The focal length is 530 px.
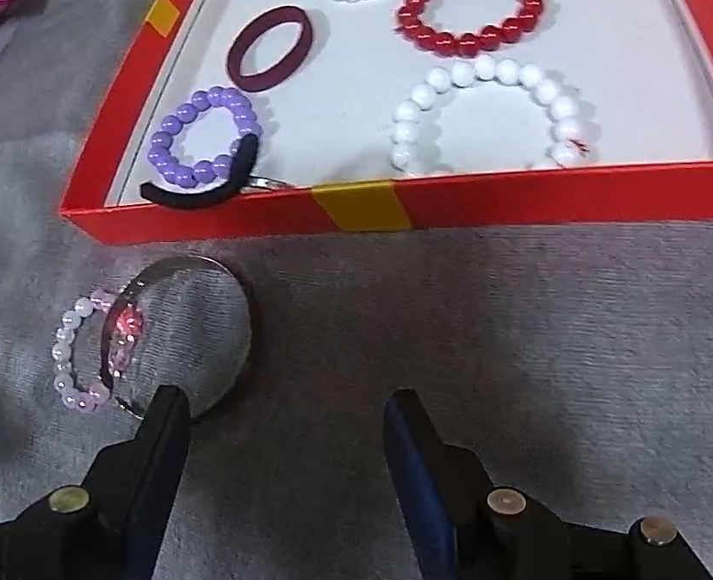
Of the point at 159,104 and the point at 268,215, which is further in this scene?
the point at 159,104

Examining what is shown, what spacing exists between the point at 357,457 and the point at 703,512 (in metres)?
0.10

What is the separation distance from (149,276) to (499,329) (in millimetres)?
133

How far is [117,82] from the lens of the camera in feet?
0.75

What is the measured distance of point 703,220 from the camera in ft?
0.45

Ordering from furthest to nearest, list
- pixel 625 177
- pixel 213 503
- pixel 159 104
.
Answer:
pixel 159 104 > pixel 213 503 > pixel 625 177

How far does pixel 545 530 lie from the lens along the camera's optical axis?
0.07 metres

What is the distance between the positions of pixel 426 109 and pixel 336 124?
0.122ft

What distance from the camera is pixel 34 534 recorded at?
63 mm

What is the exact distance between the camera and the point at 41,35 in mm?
382

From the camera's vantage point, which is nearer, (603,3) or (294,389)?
(294,389)

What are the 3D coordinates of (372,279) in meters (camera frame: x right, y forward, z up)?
(0.005, 0.166, 0.003)

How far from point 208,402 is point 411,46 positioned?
15.8 centimetres

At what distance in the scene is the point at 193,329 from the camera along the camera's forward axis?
0.583 ft

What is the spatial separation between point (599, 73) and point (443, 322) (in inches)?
4.28

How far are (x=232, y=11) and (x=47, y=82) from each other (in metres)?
0.16

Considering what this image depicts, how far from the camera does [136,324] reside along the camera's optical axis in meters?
0.18

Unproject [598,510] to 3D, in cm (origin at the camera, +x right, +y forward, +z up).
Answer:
(6.3, 11.8, -5.6)

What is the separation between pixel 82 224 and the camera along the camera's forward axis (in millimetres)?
201

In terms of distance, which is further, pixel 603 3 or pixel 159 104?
pixel 159 104

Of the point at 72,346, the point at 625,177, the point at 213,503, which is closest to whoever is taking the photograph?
the point at 625,177

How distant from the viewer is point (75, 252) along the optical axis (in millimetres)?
219

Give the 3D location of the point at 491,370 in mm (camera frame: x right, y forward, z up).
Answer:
(38, 143, -22)
